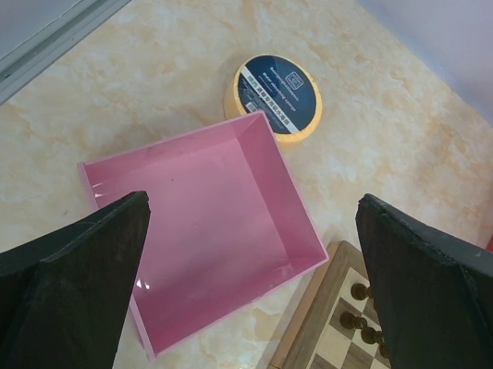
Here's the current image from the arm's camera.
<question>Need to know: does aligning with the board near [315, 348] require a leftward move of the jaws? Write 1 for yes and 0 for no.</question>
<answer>0</answer>
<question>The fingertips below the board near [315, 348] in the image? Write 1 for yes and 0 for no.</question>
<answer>0</answer>
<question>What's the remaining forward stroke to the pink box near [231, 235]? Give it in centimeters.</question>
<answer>9.2</answer>
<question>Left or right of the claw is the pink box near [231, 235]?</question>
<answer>left</answer>
